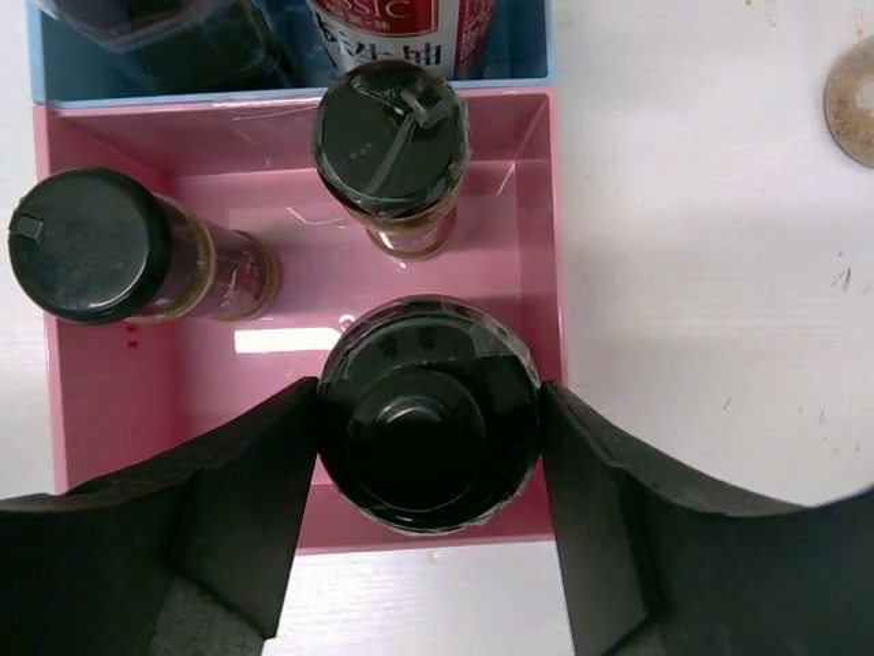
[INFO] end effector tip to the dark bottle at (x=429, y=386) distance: 3.4 centimetres
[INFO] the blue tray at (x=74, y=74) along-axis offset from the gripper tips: 9.6 centimetres
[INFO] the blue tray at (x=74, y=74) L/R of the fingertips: left
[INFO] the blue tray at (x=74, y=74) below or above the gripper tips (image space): above
